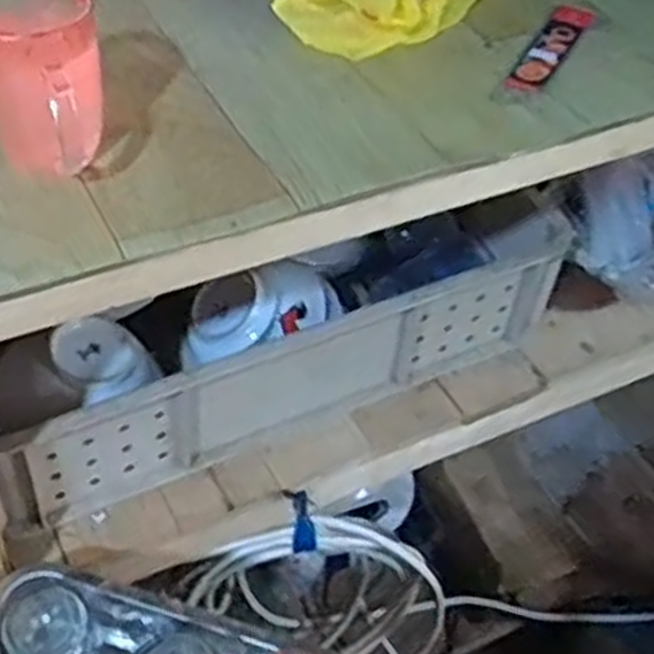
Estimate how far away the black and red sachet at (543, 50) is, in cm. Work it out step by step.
Edges: (580, 7), (517, 92)
Physical size: about 9.0 cm
Size in pixels = sqrt((580 - 517)^2 + (92 - 7)^2) = 106 px
Focal length: about 940 px
Depth = focal length * physical size / size in pixels = 940 * 9.0 / 106 = 79.8 cm
